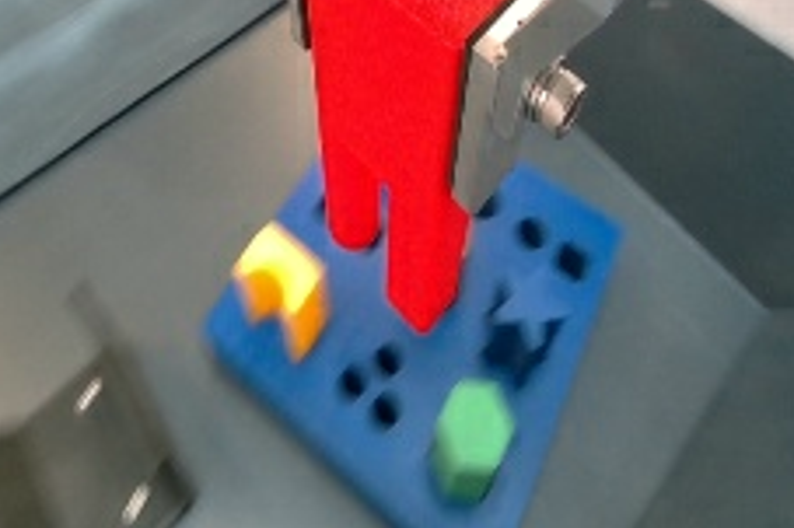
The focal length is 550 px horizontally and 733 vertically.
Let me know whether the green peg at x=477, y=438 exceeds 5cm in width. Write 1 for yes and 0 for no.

0

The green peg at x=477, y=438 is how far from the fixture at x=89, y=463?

28cm

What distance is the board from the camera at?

35cm

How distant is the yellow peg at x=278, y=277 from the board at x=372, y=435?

10cm

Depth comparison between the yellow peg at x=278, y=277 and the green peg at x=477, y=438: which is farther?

The yellow peg

